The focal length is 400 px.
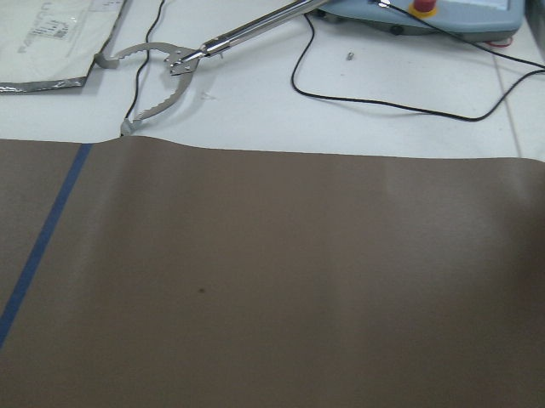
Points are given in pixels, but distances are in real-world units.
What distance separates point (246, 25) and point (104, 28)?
8.89 inches

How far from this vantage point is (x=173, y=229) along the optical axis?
278 mm

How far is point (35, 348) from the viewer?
0.239 m

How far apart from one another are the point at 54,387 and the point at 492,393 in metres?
0.246

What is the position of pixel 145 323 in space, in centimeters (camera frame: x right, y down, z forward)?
(-7.9, 7.2, 24.4)

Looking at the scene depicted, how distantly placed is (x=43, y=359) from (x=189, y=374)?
8.9 centimetres

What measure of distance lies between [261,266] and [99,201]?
0.437 ft

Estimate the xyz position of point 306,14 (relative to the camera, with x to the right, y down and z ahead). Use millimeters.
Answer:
(49, -279, 576)

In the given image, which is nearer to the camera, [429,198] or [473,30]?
[429,198]

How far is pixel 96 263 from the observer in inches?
10.51

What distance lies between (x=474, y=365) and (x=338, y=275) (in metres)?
0.090

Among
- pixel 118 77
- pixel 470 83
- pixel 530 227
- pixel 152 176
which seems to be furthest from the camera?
pixel 118 77

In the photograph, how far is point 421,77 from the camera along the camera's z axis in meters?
0.498

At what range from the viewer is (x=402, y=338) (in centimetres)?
23.2

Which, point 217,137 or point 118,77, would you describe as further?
point 118,77

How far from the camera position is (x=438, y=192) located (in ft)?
0.929

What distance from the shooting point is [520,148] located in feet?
1.416

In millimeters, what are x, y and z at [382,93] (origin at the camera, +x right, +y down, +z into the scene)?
(135, -139, 487)

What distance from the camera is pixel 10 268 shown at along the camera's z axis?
0.269m

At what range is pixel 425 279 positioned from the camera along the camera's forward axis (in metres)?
0.251

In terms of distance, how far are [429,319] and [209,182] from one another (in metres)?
0.177

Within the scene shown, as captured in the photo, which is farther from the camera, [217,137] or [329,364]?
[217,137]

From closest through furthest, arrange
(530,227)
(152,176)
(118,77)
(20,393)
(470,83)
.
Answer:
(20,393)
(530,227)
(152,176)
(470,83)
(118,77)
